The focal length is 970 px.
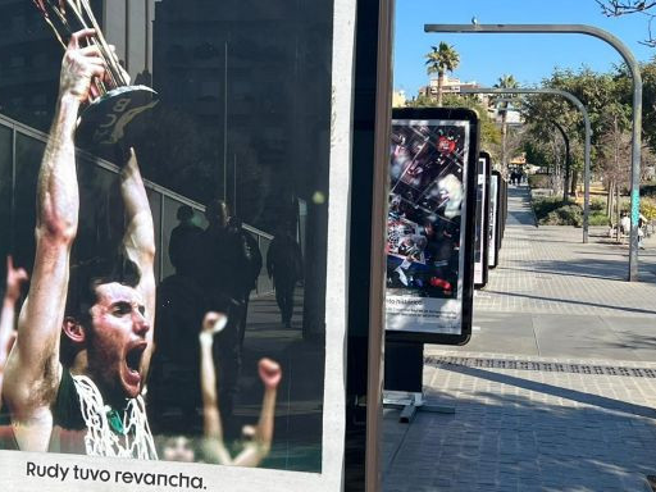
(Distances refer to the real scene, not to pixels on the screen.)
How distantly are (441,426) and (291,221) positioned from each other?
560 centimetres

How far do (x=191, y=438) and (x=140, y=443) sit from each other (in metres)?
0.14

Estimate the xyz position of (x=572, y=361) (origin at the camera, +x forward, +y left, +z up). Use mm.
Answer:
(11118, -2746, -1307)

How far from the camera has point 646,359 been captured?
11442mm

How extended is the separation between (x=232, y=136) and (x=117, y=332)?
1.98 ft

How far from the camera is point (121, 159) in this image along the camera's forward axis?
2.53 m

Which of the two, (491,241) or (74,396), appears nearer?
(74,396)

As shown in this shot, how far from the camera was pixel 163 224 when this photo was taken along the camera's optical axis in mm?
2527

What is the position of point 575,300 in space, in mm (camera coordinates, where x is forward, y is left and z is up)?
(17783, -4461, -982)

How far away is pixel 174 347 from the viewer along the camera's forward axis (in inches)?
99.0

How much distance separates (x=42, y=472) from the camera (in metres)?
2.58

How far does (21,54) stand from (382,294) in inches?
45.4

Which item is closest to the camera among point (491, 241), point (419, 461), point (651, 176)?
point (419, 461)

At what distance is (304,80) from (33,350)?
1.02 metres

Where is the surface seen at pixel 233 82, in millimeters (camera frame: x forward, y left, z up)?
(2469, 240, 417)

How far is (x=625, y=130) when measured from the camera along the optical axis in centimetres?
5307

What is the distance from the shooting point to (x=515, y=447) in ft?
23.0

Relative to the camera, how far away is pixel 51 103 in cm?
254

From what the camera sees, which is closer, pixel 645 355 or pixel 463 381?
pixel 463 381

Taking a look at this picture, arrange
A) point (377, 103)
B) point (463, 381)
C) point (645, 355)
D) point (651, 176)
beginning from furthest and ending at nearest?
1. point (651, 176)
2. point (645, 355)
3. point (463, 381)
4. point (377, 103)

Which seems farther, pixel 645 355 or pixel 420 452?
pixel 645 355

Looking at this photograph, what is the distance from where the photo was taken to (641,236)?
3423 cm

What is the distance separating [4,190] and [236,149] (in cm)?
66
